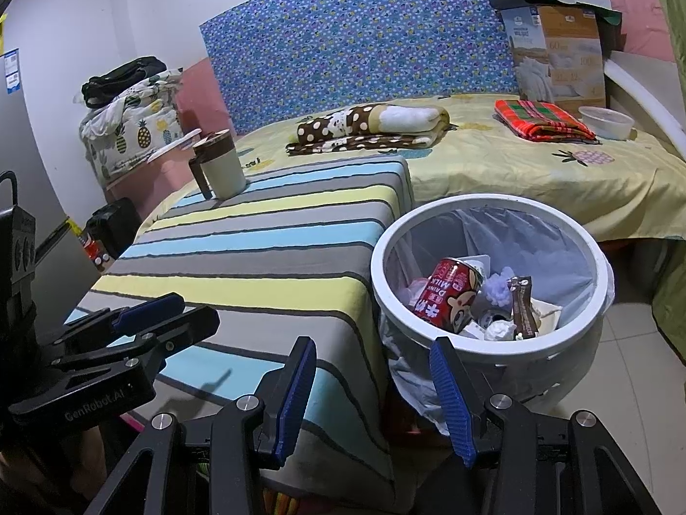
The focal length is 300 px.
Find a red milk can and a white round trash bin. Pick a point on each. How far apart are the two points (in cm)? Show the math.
Red milk can: at (445, 301), depth ≈ 27.5 cm
White round trash bin: at (584, 240), depth ≈ 25.9 cm
Offset across the image ≈ 16.9 cm
Depth offset = 27.5 − 25.9 = 1.6 cm
Total distance = √(offset across the image² + depth offset²) = √(16.9² + 1.6²) = 17.0 cm
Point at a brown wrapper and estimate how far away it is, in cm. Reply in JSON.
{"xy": [520, 305], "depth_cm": 25.4}
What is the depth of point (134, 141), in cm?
93.4
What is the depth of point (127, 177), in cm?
104.1
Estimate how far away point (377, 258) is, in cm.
30.0
